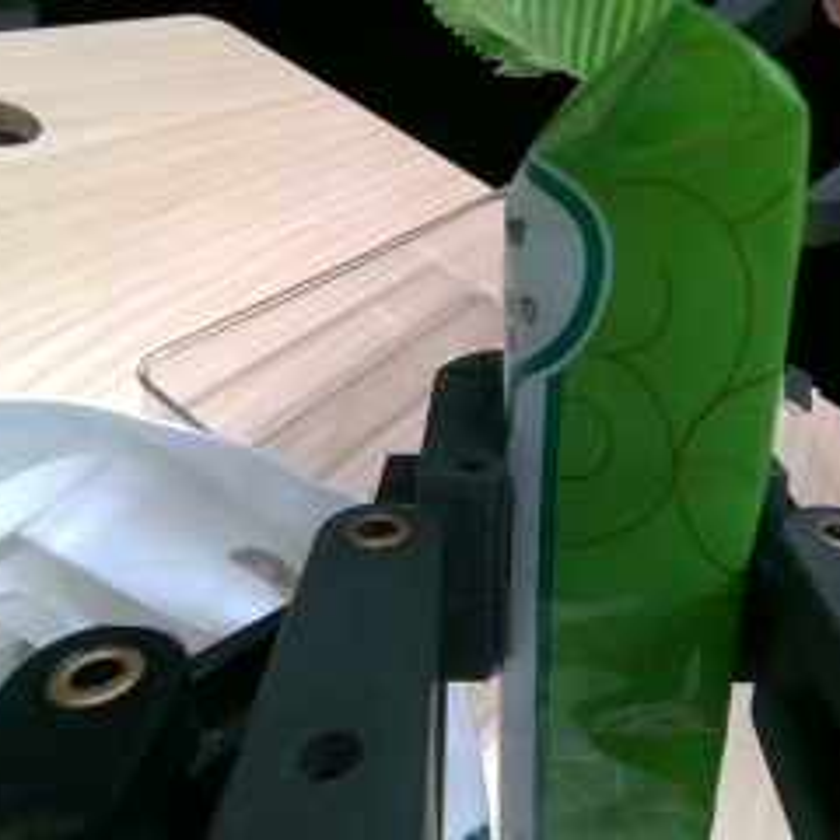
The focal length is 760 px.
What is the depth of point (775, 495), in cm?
8.5
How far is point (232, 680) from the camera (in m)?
0.07
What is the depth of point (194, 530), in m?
0.20
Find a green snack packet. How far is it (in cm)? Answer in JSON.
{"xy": [659, 183], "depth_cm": 6.8}
